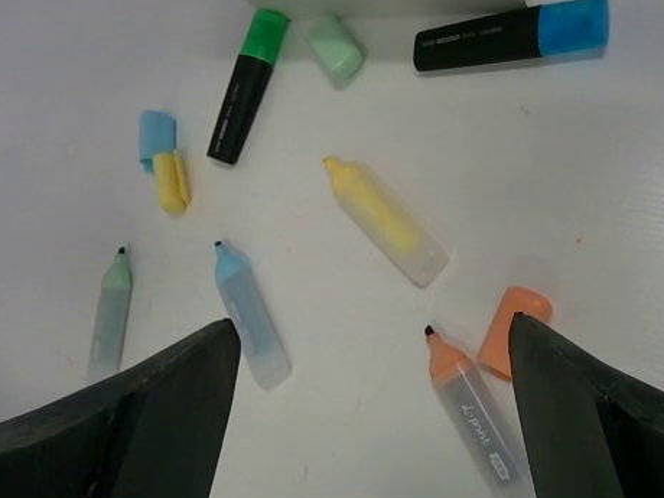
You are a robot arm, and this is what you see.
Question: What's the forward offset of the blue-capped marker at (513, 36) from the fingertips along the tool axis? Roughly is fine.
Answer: Around 195 mm

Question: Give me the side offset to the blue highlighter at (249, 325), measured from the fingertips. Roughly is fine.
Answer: 82 mm left

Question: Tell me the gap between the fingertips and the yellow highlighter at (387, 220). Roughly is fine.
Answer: Around 170 mm

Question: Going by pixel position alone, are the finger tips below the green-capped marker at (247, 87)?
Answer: Yes

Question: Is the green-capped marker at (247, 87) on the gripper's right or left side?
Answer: Left

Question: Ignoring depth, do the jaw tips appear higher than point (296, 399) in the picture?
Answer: Yes

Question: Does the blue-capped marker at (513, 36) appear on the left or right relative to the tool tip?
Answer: Right

